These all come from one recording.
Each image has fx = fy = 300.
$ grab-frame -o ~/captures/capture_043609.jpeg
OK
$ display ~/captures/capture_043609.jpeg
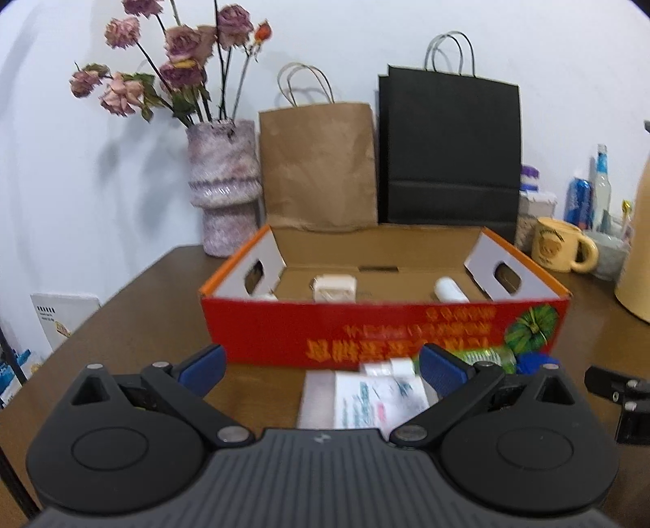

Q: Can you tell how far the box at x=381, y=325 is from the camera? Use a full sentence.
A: In camera coordinates, the box at x=381, y=325 has a depth of 22.6 centimeters.
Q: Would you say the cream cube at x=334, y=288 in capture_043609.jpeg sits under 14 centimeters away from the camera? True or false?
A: False.
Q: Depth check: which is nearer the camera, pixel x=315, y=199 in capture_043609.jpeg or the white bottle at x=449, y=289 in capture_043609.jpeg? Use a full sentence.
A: Between pixel x=315, y=199 in capture_043609.jpeg and the white bottle at x=449, y=289 in capture_043609.jpeg, the lens is nearest to the white bottle at x=449, y=289 in capture_043609.jpeg.
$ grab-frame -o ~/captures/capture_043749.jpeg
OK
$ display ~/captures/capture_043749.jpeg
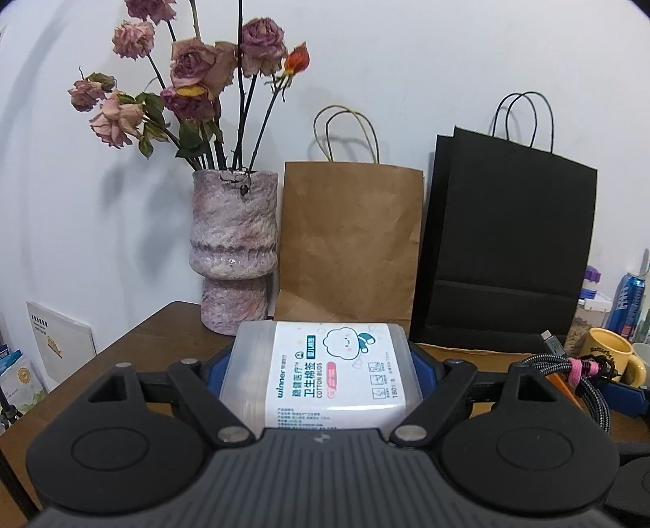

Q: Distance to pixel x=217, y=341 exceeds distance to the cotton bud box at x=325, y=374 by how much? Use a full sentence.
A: The offset in depth of pixel x=217, y=341 relative to the cotton bud box at x=325, y=374 is 32.2 centimeters.
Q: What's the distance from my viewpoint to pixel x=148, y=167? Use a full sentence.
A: The photo places pixel x=148, y=167 at a depth of 50.7 centimeters.
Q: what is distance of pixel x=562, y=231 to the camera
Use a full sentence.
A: As far as I can tell, pixel x=562, y=231 is 32.7 centimeters from the camera.
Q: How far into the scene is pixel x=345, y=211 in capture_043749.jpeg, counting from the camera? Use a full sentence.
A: From the lens, pixel x=345, y=211 in capture_043749.jpeg is about 42.0 centimeters away.
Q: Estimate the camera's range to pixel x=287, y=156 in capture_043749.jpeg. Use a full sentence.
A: The distance between the lens and pixel x=287, y=156 in capture_043749.jpeg is 46.7 centimeters.
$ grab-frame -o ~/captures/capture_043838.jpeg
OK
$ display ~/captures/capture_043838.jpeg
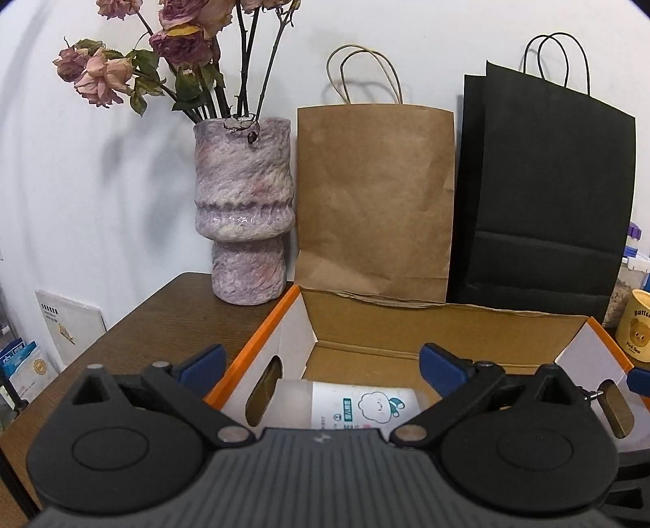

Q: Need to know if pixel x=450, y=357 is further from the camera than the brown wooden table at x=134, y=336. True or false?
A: False.
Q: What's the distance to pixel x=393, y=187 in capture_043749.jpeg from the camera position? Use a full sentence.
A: The distance between the lens and pixel x=393, y=187 in capture_043749.jpeg is 40.3 centimeters.
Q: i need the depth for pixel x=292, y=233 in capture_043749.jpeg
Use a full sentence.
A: The depth of pixel x=292, y=233 in capture_043749.jpeg is 44.9 centimeters.
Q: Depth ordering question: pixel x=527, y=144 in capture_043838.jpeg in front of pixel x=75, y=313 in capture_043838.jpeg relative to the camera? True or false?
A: True.
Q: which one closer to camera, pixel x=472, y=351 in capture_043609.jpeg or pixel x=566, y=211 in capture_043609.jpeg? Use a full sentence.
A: Comparing pixel x=472, y=351 in capture_043609.jpeg and pixel x=566, y=211 in capture_043609.jpeg, the smaller distance from the camera belongs to pixel x=472, y=351 in capture_043609.jpeg.
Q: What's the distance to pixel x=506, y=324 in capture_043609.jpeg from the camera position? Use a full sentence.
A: Pixel x=506, y=324 in capture_043609.jpeg appears at a camera distance of 21.9 centimeters.
